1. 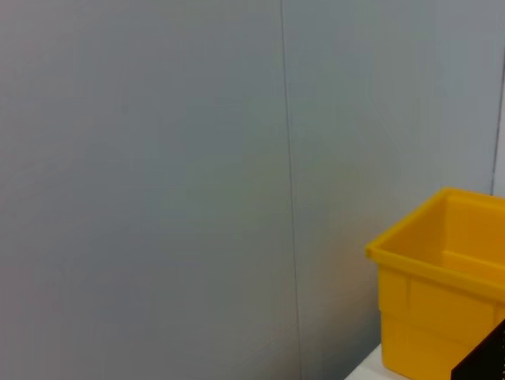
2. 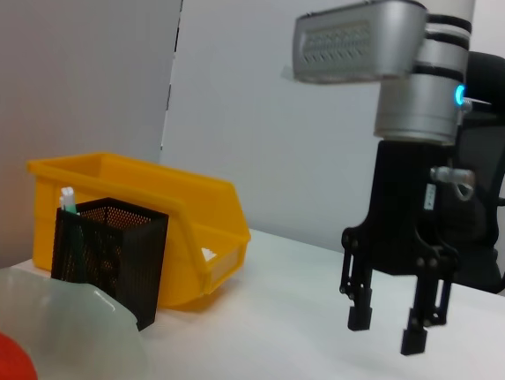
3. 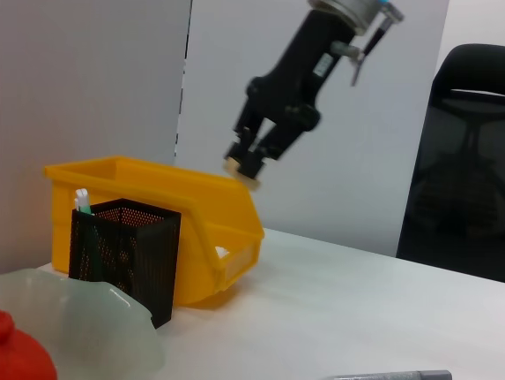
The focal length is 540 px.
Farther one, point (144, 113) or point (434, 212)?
Point (434, 212) sits farther back.
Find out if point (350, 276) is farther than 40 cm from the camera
yes
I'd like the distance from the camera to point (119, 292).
Point (119, 292) sits about 43.2 cm away.
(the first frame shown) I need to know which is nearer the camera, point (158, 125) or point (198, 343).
Point (158, 125) is closer to the camera.
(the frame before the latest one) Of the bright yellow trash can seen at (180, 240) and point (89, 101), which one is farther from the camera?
Probably point (89, 101).
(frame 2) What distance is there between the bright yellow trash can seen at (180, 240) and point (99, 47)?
The distance is about 32.3 cm.
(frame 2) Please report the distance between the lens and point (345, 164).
Depth: 86.9 cm.
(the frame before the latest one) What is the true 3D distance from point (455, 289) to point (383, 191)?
That's roughly 43.3 cm.
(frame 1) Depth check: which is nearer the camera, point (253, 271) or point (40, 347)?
Point (40, 347) is closer to the camera.
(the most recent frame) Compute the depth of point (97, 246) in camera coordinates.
I'd estimate 45.9 cm.
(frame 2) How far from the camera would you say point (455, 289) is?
77.2 cm from the camera.
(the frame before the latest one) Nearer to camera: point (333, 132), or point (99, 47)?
That's point (99, 47).
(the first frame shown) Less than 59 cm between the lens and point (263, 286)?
yes
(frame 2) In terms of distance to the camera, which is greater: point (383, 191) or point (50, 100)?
Point (50, 100), it's more distant.
